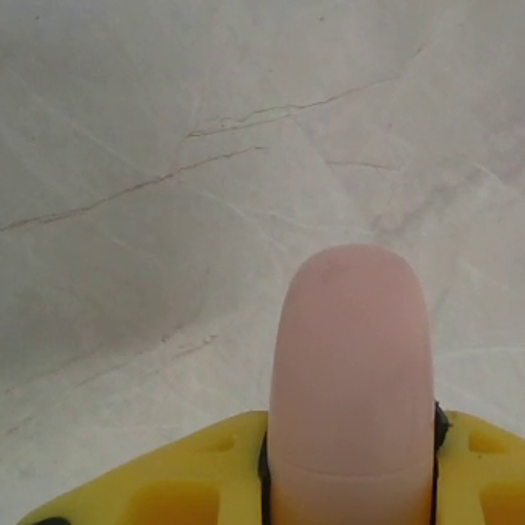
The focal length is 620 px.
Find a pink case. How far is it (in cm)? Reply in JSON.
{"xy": [351, 389], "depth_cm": 6.9}
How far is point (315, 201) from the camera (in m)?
0.159
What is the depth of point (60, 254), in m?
0.117
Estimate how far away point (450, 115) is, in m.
0.199
